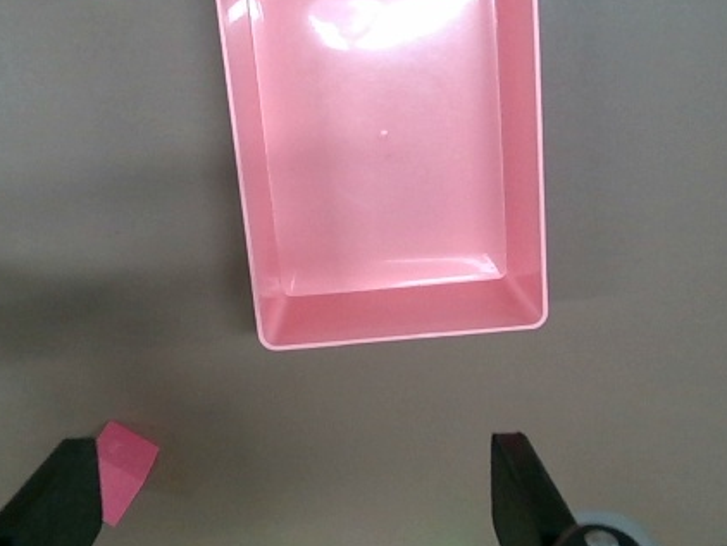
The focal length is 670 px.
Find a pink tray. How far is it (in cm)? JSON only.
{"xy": [383, 52], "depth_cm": 59.9}
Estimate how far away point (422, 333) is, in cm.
55.8
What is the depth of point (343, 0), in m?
0.59
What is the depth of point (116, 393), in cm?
68.0
